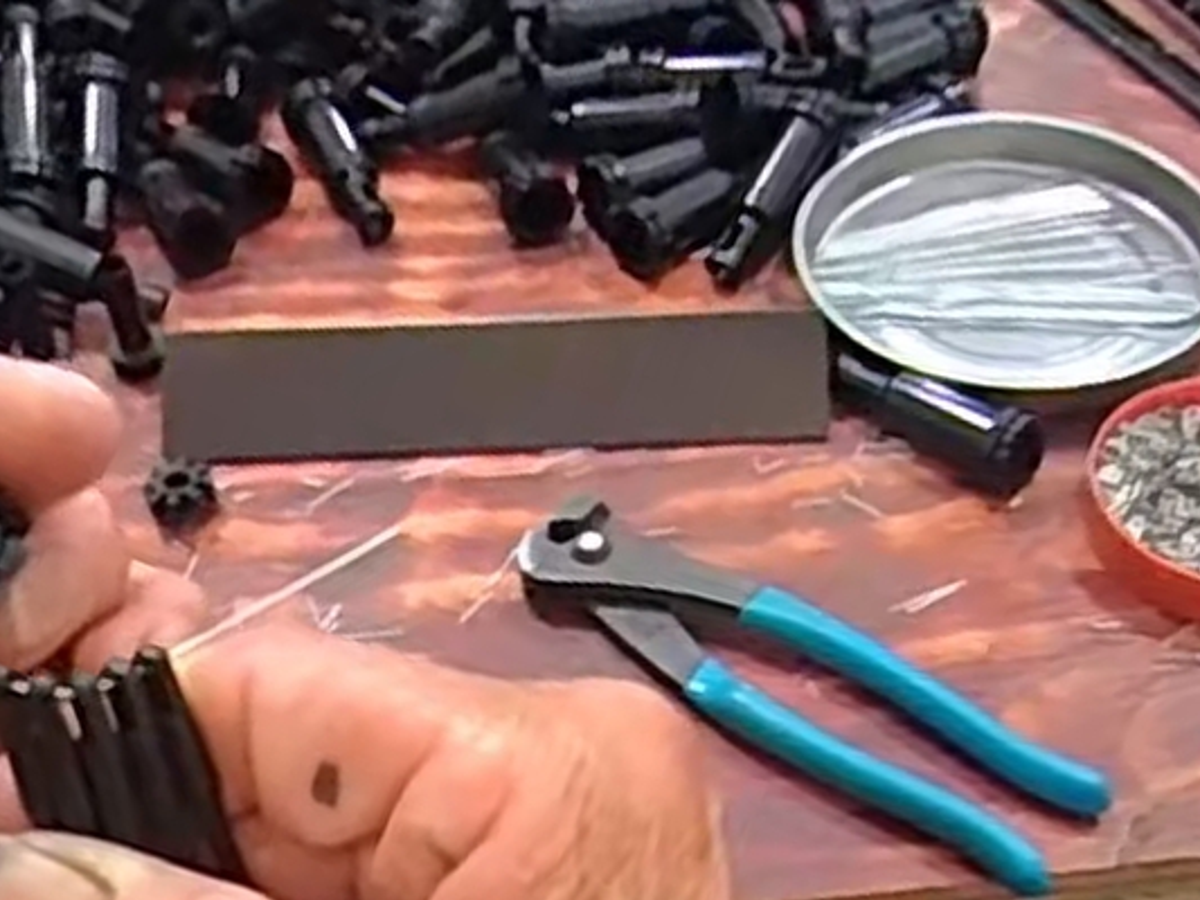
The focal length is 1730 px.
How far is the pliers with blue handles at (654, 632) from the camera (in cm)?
44.5
